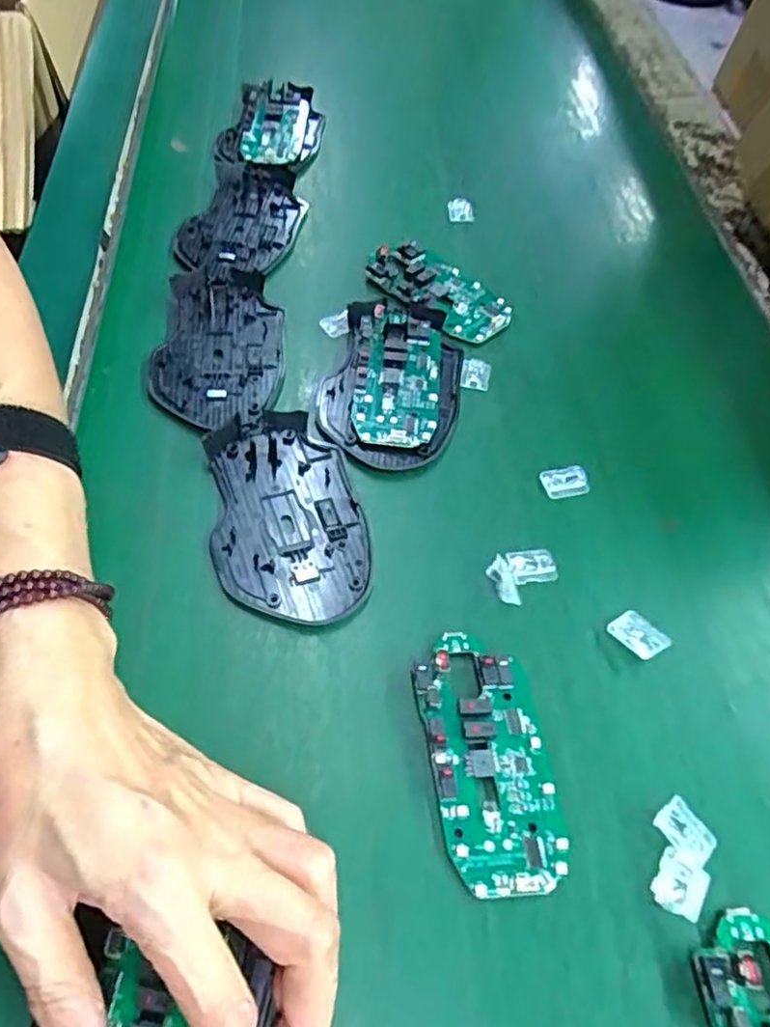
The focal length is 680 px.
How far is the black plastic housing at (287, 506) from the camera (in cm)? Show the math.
Edges: (300, 410), (300, 626)
Actual size ≈ 10.5 cm
Size in the image = 626 − 410 = 216 px
Distance = focal length × actual size / size in the image = 680 × 10.5 / 216 = 33.1 cm
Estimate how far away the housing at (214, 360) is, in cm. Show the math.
Edges: (207, 268), (207, 432)
Actual size ≈ 9.2 cm
Size in the image = 432 − 268 = 164 px
Distance = focal length × actual size / size in the image = 680 × 9.2 / 164 = 38.1 cm
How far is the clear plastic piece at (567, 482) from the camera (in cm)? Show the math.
Edges: (541, 486), (587, 477)
Actual size ≈ 2.3 cm
Size in the image = √((587 − 541)² + (486 − 477)²) = 47 px
Distance = focal length × actual size / size in the image = 680 × 2.3 / 47 = 33.3 cm
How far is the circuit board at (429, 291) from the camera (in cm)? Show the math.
Edges: (375, 249), (502, 332)
Actual size ≈ 9.4 cm
Size in the image = √((502 − 375)² + (332 − 249)²) = 152 px
Distance = focal length × actual size / size in the image = 680 × 9.4 / 152 = 42.1 cm
